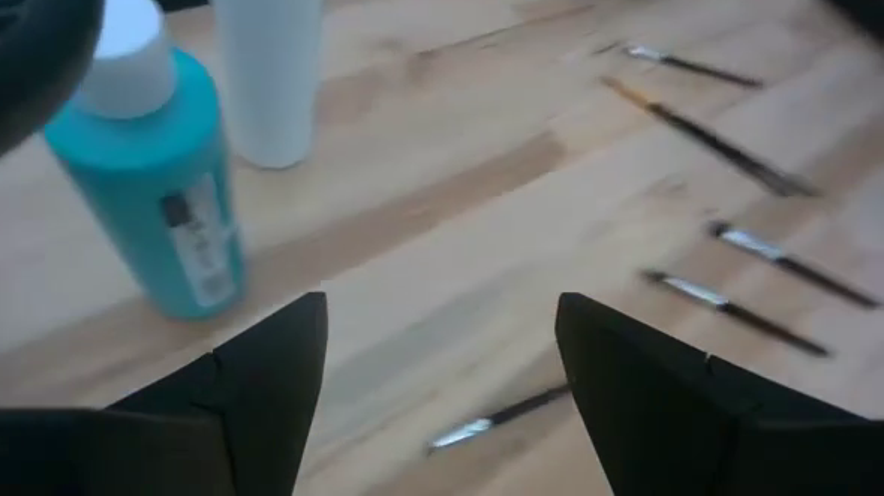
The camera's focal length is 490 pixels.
**Question:** If this scene were split into depth-ordered layers for compositing, would the layer for the white bottle at 270,54 sit below the layer for the teal bottle at 150,182?
**Answer:** yes

**Question:** A puck slides from the white bottle at 270,54 horizontally toward the right border of the image. Will it go over the image's central vertical line?
**Answer:** yes

**Question:** Compared with the teal bottle at 150,182, does the white bottle at 270,54 need the focus ring turned more toward minimum focus?
**Answer:** no

**Question:** If the teal bottle at 150,182 were slid sideways to the nearer side edge of the photo, which edge would it reach, left or right?
**Answer:** left

